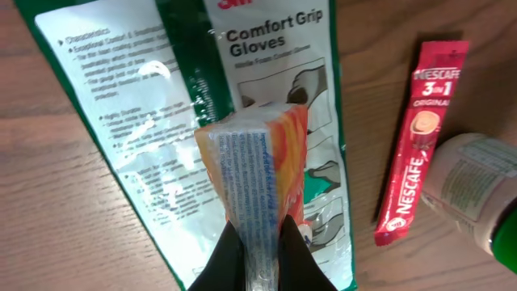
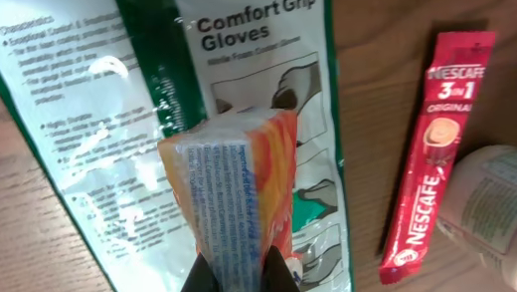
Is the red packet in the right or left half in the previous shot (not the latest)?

right

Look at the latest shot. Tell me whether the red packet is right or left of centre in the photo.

right

